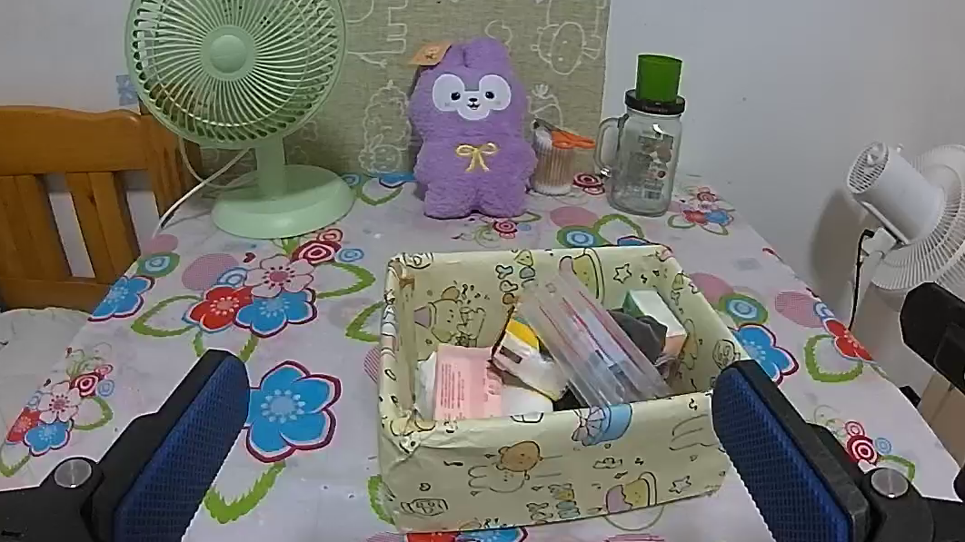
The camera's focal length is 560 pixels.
Which border of the image, left or right, is nearer to the green desk fan?
1. left
2. right

1

Which way, leftward or rightward in the camera's view, must the green lid be slid to knock into the purple plush animal?
1. leftward
2. rightward

1

Of the purple plush animal or the green desk fan, which one would someone be wrong to call the one on the right in this photo?
1. the green desk fan
2. the purple plush animal

1

Would the left arm have the shorter reach to the green lid, if arms stood at the photo's left and right edges?
1. yes
2. no

2

